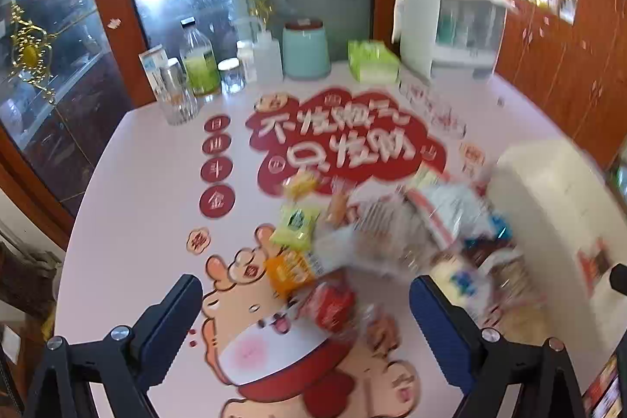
(1) Exceeds 0.6 inches in width: the green packet at (293, 232)?
Solution: Yes
(2) Compare the depth of the teal canister and the green packet at (293, 232). Which is farther?
Solution: Probably the teal canister.
(3) I'd like to know the distance between the teal canister at (305, 48) and the green packet at (293, 232). Answer in inches.
Solution: The distance is about 17 inches.
